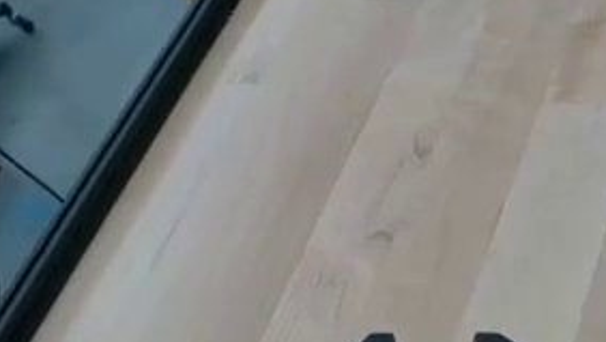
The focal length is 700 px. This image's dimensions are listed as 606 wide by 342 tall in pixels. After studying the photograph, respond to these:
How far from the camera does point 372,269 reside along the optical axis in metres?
0.319

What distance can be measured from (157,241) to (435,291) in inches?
7.18

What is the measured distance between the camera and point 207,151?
0.438 m

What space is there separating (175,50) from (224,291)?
8.13 inches

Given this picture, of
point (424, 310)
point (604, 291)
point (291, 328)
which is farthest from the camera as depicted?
point (291, 328)

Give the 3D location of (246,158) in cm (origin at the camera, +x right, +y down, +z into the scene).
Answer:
(-3.2, -0.7, 41.5)

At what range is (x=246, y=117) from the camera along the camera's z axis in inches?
17.33

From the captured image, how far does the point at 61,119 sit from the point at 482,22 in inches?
92.86

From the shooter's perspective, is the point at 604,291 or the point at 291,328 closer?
the point at 604,291

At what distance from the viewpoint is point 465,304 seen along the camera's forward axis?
28.4 cm

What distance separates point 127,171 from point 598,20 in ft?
0.973

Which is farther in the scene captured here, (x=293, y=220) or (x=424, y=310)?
(x=293, y=220)

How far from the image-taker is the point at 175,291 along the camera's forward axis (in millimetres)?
378

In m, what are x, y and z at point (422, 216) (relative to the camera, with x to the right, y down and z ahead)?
(0.056, 0.021, 0.323)

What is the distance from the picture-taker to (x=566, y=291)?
0.866ft

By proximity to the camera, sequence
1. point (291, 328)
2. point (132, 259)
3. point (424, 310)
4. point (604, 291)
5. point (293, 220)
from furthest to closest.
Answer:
point (132, 259), point (293, 220), point (291, 328), point (424, 310), point (604, 291)

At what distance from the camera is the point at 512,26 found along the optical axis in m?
0.369

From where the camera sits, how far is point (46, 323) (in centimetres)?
41.7

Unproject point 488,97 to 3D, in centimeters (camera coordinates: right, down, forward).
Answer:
(9.4, -3.6, 34.7)

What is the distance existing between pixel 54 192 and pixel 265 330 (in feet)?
6.837

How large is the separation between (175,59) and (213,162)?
0.103m

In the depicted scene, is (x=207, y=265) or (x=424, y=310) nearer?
(x=424, y=310)

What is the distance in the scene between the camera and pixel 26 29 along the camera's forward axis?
316.6 centimetres
